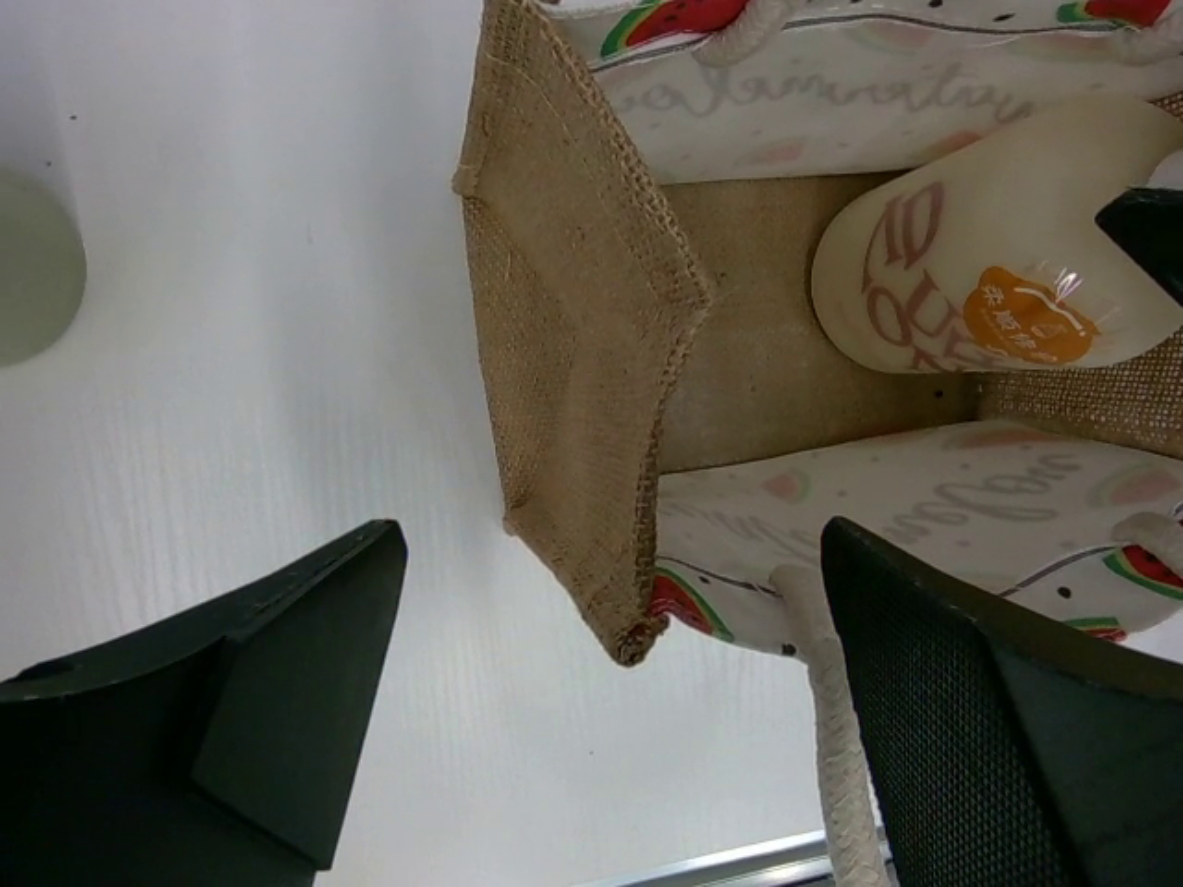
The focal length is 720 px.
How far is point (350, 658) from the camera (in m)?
0.121
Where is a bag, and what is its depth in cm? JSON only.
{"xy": [655, 342], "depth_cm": 14.4}
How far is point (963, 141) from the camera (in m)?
0.253
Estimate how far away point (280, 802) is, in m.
0.097
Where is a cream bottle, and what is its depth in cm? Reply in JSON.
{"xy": [975, 263], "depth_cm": 20.4}
